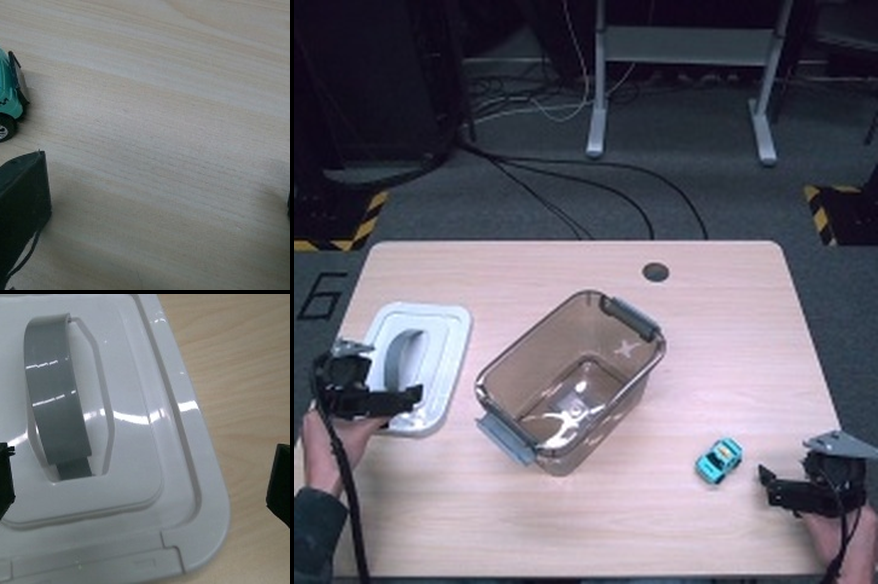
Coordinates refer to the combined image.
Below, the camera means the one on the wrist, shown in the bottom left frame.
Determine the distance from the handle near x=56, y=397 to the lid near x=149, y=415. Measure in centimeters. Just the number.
6.7
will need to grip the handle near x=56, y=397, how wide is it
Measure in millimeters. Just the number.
24
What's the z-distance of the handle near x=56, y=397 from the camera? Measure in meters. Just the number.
0.133
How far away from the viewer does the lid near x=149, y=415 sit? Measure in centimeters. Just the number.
17.5
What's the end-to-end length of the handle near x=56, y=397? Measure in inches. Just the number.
3.7
